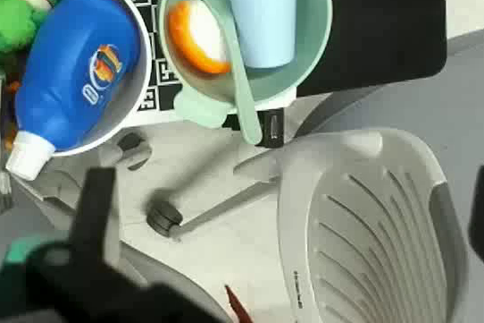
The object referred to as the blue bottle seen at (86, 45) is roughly 14 centimeters long.
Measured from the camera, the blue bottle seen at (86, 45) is 46 centimeters away.
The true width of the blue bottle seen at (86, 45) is 7 centimeters.
